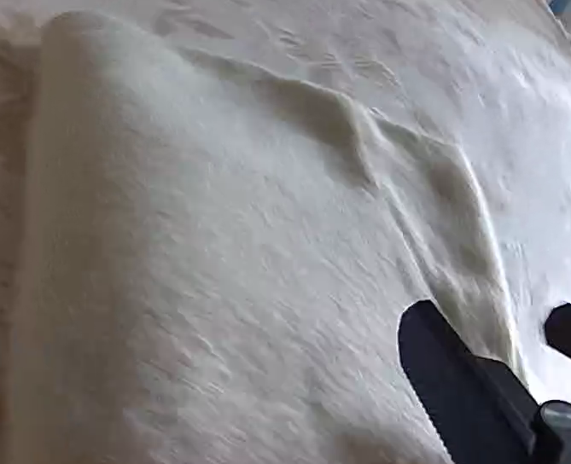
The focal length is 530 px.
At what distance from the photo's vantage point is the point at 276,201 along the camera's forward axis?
0.726 ft

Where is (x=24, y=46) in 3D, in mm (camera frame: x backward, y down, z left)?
(-259, -104, 147)

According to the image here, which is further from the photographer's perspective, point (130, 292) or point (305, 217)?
point (305, 217)

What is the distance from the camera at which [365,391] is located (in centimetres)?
18.8

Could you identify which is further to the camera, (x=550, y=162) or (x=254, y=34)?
(x=550, y=162)

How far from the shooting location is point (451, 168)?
307mm

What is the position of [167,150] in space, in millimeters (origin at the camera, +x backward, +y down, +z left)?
(-201, -32, 46)

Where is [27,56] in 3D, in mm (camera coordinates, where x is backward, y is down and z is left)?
(-257, -97, 143)

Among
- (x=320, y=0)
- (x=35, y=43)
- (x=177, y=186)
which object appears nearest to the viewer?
(x=177, y=186)

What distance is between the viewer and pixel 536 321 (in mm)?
394

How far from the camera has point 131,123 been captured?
0.201 metres

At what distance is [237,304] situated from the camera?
179 mm

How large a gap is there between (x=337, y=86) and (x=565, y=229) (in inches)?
12.81

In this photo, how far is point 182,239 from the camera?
0.181 metres

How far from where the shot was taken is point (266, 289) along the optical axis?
0.191 metres

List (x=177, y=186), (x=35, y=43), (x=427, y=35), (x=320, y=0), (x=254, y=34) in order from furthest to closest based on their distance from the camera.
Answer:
1. (x=427, y=35)
2. (x=320, y=0)
3. (x=254, y=34)
4. (x=35, y=43)
5. (x=177, y=186)

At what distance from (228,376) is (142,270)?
44mm

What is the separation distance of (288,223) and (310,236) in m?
0.011

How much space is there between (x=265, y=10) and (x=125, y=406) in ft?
1.234

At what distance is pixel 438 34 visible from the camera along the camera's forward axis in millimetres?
639

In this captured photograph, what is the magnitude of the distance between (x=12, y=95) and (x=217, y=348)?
17.6cm

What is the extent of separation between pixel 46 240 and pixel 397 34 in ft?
1.625

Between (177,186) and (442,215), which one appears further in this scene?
(442,215)
